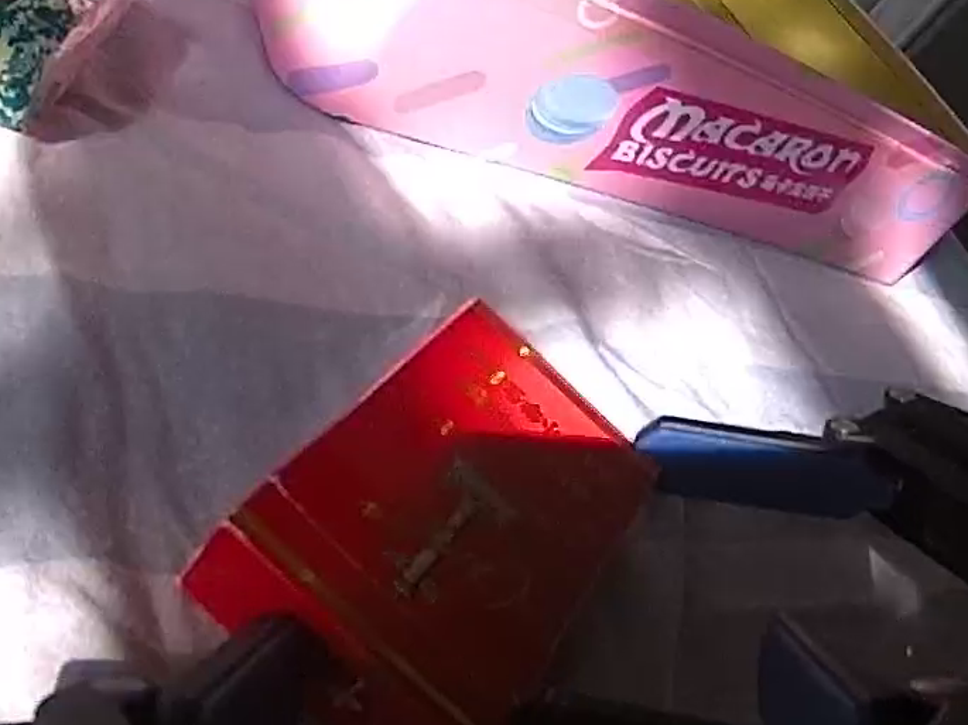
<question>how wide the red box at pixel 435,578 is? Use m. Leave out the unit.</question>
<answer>0.053</answer>
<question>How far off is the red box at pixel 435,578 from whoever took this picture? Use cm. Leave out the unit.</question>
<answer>16.7</answer>
